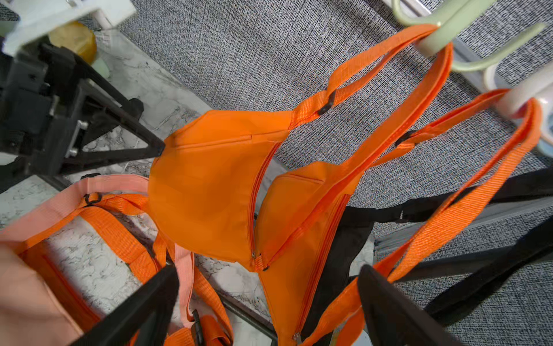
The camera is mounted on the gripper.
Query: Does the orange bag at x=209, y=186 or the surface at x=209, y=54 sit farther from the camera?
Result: The more distant is the surface at x=209, y=54.
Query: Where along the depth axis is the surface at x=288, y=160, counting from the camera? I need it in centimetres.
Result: I'd say 69.1 centimetres.
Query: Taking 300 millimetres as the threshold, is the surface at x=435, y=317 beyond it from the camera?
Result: No
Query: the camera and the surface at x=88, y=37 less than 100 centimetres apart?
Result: Yes
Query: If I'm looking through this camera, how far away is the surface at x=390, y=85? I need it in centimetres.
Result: I'd say 44.5 centimetres.
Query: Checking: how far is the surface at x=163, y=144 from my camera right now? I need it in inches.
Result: 8.3 inches.
